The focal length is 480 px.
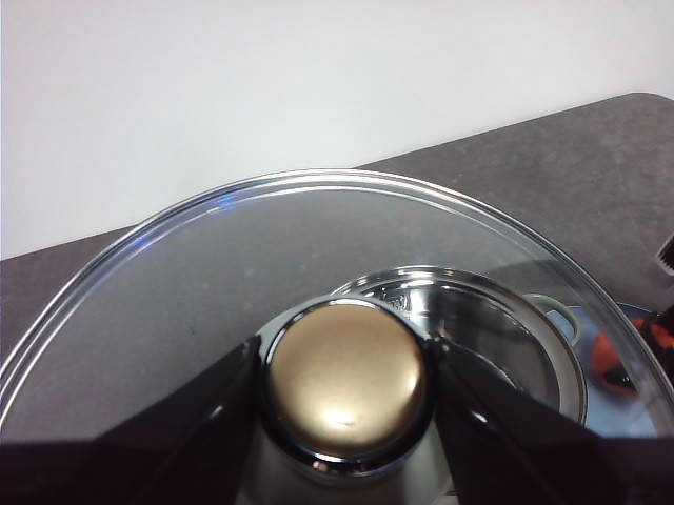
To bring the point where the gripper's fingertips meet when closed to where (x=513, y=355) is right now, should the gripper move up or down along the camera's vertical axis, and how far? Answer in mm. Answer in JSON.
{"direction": "down", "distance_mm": 68}

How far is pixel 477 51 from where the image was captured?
0.85m

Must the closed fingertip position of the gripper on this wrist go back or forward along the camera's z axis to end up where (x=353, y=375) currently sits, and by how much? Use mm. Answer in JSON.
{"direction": "back", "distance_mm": 25}

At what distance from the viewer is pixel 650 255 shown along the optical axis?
26.48 inches

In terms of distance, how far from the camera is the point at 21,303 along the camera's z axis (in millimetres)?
699

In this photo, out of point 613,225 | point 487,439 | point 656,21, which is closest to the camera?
point 487,439

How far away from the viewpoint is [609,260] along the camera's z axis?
0.67 metres

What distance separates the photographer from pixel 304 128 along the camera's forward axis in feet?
2.67

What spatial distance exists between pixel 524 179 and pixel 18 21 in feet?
2.56

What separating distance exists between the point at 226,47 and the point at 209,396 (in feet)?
2.29

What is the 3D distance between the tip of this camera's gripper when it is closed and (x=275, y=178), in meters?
0.12

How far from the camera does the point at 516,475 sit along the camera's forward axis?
2.99 inches

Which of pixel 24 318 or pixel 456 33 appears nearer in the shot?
pixel 24 318

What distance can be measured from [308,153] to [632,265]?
0.53 metres

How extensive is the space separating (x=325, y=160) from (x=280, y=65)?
0.19 meters

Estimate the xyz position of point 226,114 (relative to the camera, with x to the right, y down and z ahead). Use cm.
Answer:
(-18.5, -21.8, 75.0)

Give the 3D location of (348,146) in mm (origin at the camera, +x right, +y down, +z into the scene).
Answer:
(6, -193, 865)

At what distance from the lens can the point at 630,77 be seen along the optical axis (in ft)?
3.33

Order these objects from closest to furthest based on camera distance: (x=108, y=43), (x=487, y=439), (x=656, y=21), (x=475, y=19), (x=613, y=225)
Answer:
(x=487, y=439) → (x=108, y=43) → (x=613, y=225) → (x=475, y=19) → (x=656, y=21)

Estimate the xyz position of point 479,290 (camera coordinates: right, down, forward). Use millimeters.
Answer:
(130, 36, 461)

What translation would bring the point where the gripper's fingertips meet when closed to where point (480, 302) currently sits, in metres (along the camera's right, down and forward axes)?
(0.131, 0.021, 0.328)

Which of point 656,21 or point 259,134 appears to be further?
point 656,21

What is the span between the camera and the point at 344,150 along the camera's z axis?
0.87 m

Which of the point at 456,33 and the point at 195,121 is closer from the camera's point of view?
the point at 195,121

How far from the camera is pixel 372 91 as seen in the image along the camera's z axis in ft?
2.69

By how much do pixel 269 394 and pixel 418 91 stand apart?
827mm
